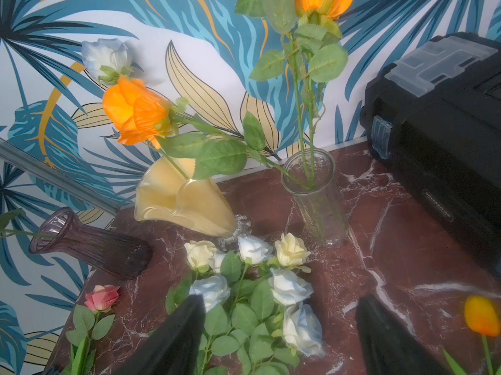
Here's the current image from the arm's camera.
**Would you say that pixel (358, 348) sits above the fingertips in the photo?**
no

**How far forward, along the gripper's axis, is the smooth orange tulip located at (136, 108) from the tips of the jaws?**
150 mm

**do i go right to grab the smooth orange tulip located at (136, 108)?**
no

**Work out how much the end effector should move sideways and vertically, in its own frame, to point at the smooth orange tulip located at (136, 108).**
left by 140 mm, up by 58 mm

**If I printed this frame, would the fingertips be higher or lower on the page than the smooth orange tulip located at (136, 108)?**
lower

